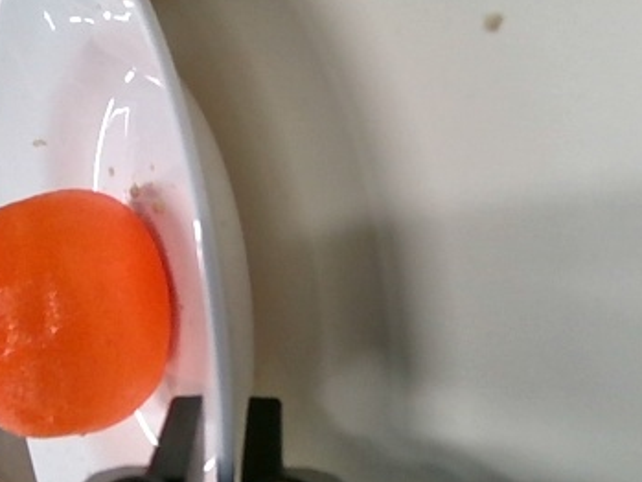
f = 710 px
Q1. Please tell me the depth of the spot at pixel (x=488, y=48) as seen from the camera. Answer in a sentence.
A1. The range from the camera to the spot at pixel (x=488, y=48) is 0.115 m.

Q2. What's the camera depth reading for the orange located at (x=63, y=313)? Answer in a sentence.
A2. The distance between the camera and the orange located at (x=63, y=313) comes out to 0.195 m.

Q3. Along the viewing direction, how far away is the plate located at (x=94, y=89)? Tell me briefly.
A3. The depth at the plate located at (x=94, y=89) is 0.234 m.

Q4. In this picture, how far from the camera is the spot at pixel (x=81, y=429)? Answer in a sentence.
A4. Measured from the camera, the spot at pixel (x=81, y=429) is 0.206 m away.

